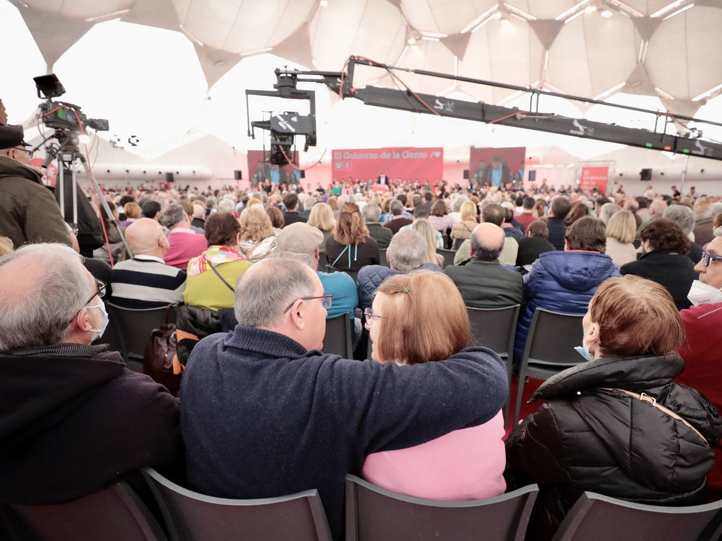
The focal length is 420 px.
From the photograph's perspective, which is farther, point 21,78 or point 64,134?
point 21,78

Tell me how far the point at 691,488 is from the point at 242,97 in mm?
26470

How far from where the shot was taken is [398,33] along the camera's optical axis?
2457cm

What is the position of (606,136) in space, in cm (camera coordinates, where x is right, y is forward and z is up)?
(427, 724, 233)

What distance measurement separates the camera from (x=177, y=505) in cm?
115

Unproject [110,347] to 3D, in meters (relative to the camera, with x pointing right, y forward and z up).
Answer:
(-1.83, 3.11, -0.57)

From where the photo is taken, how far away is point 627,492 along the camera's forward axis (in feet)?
3.79

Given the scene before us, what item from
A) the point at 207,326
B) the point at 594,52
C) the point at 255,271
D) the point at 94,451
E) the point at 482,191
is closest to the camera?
the point at 94,451

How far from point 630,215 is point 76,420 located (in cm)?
504

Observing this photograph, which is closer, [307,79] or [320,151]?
[307,79]

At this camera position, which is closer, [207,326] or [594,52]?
[207,326]

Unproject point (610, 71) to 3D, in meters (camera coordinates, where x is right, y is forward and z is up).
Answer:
(12.75, 21.25, 10.16)

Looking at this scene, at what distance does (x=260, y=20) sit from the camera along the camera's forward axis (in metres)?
22.2

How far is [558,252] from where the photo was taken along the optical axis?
3.05m

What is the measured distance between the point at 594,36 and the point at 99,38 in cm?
2443

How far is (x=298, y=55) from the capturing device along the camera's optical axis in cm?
2503

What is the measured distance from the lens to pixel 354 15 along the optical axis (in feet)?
75.7

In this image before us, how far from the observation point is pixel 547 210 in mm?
9817

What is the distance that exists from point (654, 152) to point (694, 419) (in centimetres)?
2304

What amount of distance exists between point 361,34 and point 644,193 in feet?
55.0

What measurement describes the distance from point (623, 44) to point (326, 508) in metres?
26.0

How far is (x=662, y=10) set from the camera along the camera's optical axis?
19.1m

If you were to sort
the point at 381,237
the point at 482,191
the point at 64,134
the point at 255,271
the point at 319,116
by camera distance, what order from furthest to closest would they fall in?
1. the point at 319,116
2. the point at 482,191
3. the point at 381,237
4. the point at 64,134
5. the point at 255,271
